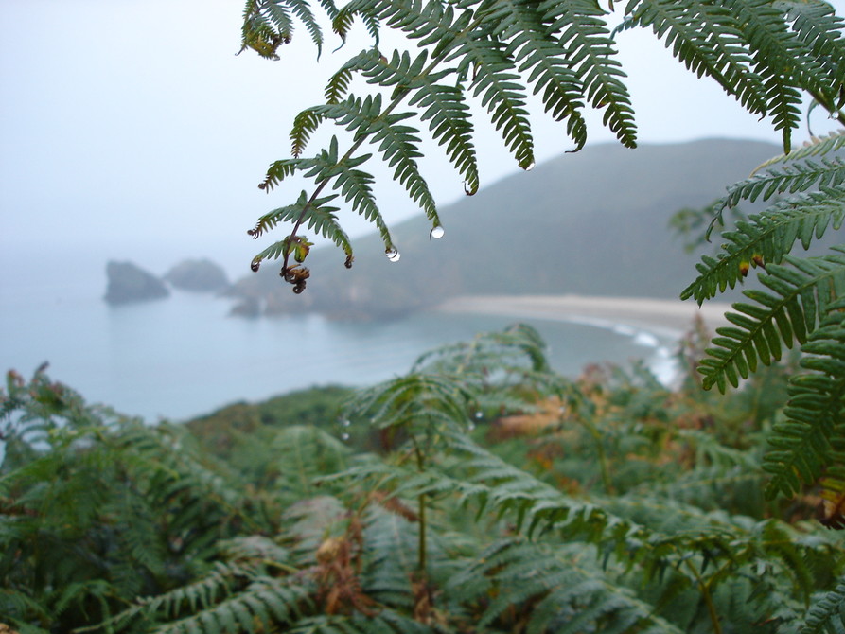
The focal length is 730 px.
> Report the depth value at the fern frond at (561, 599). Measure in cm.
96.6 centimetres
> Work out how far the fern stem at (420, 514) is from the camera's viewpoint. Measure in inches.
40.7 inches
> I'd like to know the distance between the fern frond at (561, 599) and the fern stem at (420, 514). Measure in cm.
22.5 centimetres
